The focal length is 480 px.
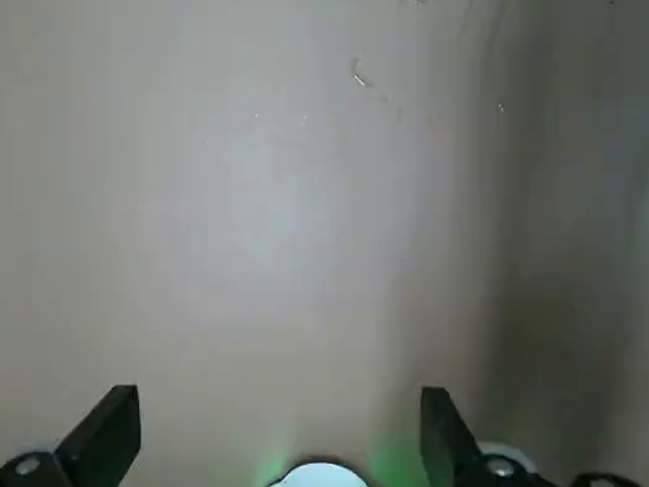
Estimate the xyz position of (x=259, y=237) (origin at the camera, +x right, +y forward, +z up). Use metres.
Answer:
(-0.085, 0.623, 0.008)

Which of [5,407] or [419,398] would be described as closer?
[419,398]

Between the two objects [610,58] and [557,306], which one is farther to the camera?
[557,306]

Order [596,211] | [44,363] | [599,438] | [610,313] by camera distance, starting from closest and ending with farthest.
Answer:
[596,211], [610,313], [599,438], [44,363]

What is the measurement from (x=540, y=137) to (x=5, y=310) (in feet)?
2.551

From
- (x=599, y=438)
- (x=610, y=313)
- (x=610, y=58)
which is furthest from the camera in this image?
(x=599, y=438)

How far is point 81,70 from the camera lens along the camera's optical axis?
570 mm

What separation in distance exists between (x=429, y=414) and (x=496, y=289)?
1.695 ft

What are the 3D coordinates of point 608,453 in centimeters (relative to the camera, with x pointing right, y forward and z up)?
(40.0, 68.4, -29.5)

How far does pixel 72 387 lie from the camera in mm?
744

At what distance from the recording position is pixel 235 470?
0.767 m

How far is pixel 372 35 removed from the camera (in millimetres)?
526

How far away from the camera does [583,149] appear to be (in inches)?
21.53

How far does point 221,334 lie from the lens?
0.681 m

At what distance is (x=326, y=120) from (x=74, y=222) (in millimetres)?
374

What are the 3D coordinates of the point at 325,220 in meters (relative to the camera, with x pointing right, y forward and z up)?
(0.001, 0.607, 0.030)

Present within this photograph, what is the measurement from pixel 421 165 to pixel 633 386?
414mm

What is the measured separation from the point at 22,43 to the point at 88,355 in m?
0.444

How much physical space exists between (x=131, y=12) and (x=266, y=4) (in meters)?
0.161

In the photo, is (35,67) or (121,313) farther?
(121,313)

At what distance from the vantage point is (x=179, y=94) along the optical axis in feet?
1.866

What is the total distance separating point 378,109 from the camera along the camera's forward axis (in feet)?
1.816

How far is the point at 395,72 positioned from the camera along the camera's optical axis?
0.537 meters
